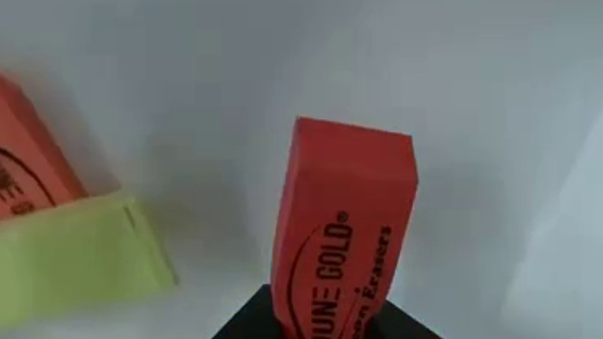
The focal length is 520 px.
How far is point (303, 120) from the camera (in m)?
0.081
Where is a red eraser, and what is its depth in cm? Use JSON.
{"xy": [339, 275], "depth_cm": 8.0}
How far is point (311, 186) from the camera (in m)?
0.074
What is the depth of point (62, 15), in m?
0.090
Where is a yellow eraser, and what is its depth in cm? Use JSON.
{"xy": [47, 262], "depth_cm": 10.1}
